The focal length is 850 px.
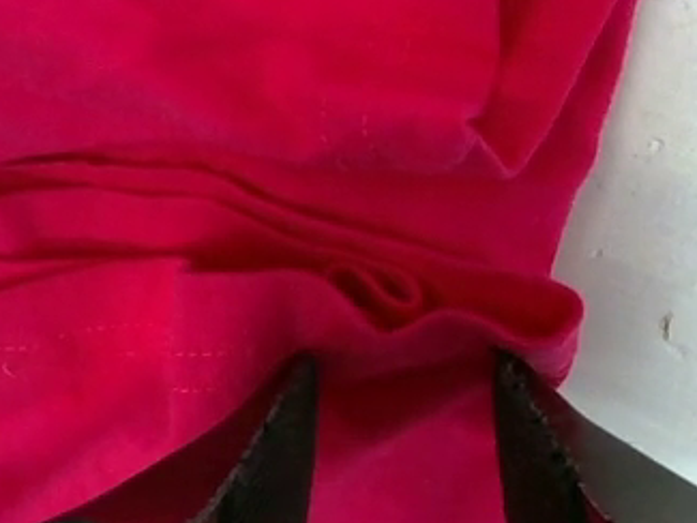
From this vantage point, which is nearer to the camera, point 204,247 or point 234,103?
point 234,103

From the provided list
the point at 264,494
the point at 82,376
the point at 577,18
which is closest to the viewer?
the point at 264,494

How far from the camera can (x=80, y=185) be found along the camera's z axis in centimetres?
14.6

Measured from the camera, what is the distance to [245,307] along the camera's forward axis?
0.470 ft

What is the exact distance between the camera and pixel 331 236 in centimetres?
14.2

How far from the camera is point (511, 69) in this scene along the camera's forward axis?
12.2 cm

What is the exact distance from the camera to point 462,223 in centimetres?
13.9

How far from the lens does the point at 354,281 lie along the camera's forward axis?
0.14 meters

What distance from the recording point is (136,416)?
0.16m

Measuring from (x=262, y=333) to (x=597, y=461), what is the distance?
6.8cm

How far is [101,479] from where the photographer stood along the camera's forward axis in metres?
0.17

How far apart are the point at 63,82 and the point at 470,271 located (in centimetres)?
7.0

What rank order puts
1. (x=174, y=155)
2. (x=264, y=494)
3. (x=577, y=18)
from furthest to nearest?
(x=174, y=155), (x=577, y=18), (x=264, y=494)

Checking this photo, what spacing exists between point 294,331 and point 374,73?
0.153 feet

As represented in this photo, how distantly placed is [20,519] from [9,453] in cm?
1.7

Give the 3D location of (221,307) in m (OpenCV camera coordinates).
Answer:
(-0.021, 0.008, 0.144)

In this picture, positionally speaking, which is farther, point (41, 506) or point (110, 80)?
point (41, 506)

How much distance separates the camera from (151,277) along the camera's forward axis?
149mm

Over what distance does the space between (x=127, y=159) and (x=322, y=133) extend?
0.04 m

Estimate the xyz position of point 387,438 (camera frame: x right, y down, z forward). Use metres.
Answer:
(0.007, 0.032, 0.154)

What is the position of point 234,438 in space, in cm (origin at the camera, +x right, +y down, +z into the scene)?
(-1.4, 2.2, 10.4)

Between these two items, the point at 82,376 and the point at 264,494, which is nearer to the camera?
the point at 264,494

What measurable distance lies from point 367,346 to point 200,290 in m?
0.03
